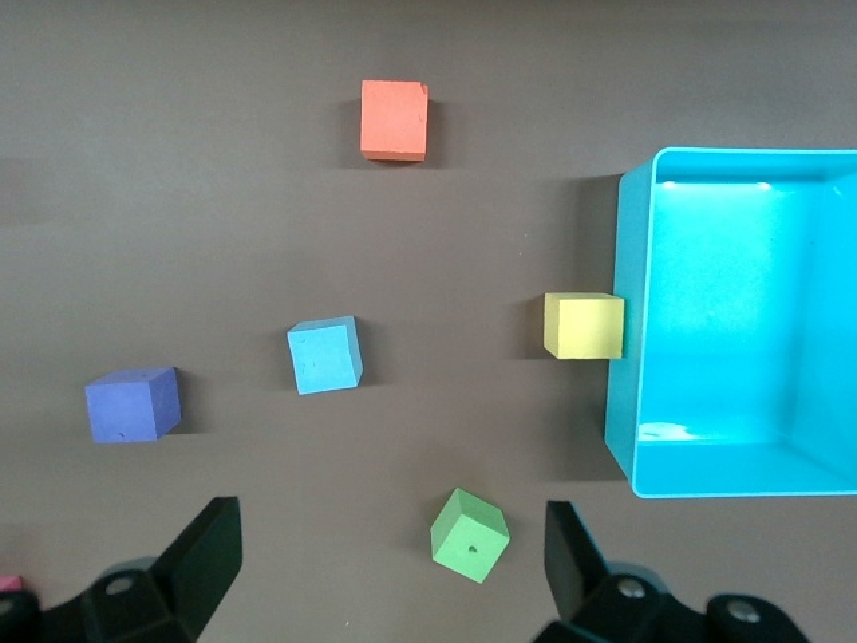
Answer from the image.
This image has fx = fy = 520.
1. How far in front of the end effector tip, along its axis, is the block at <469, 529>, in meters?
Around 0.343 m
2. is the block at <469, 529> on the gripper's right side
Yes
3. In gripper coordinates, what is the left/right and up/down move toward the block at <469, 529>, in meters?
Right by 0.052 m; down by 0.192 m
